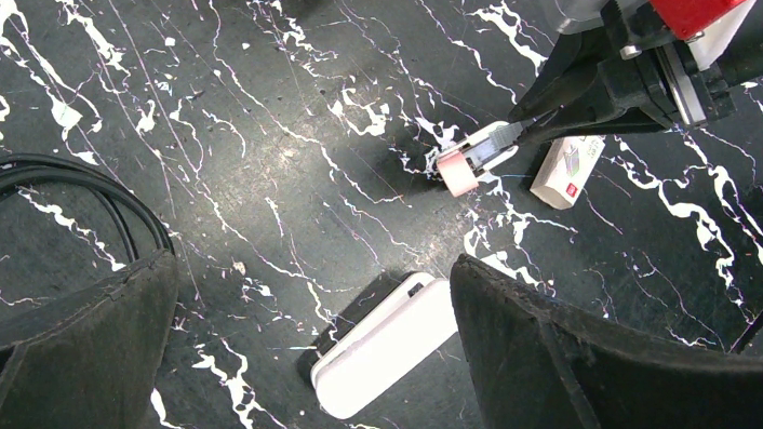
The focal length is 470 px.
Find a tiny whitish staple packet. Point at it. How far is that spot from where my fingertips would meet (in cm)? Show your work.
Where the fingertips would meet: at (312, 260), depth: about 14.9 cm
Tiny whitish staple packet: at (575, 151), depth: about 32.7 cm
Forward = object depth - fingertip depth = 32.7 - 14.9 = 17.8 cm
Right of the fingertips: about 18.2 cm
Down from the fingertips: about -5.5 cm
Distance = sqrt(forward^2 + right^2 + down^2) = sqrt(17.8^2 + 18.2^2 + (-5.5)^2) = 26.0 cm
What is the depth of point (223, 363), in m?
0.29
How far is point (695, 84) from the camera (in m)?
0.17
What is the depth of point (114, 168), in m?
0.29
